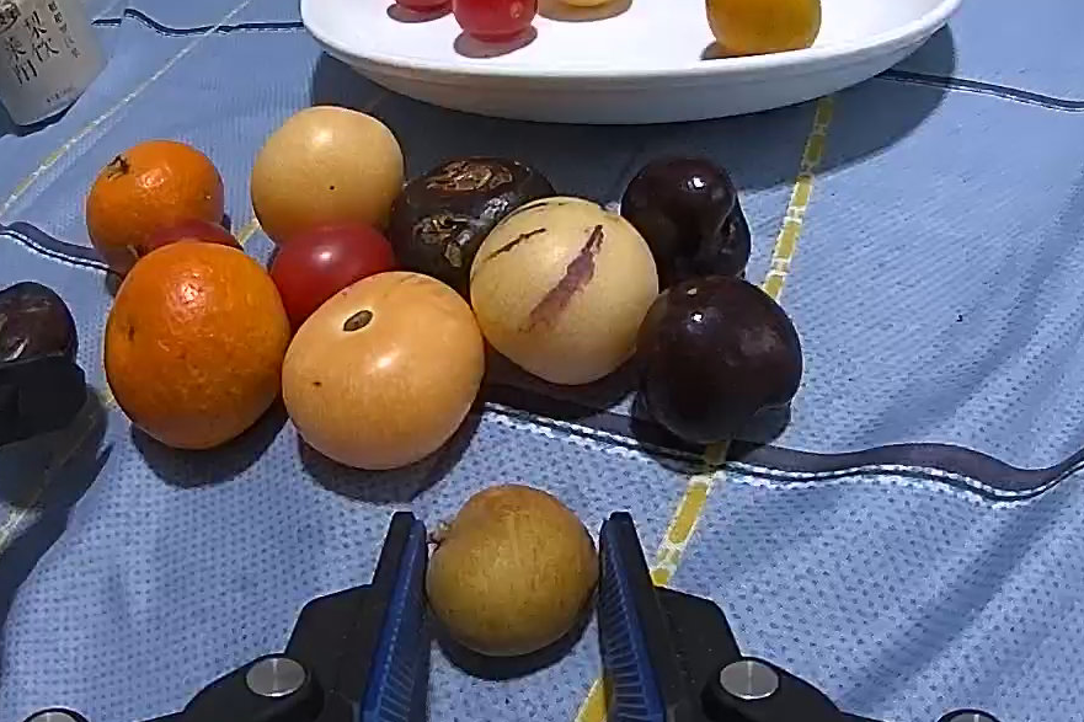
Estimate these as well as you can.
<question>How wide is the shiny dark purple fruit seen at (717, 353) where the fingers would close on it? Tell me briefly.</question>
<answer>3.2 centimetres, roughly.</answer>
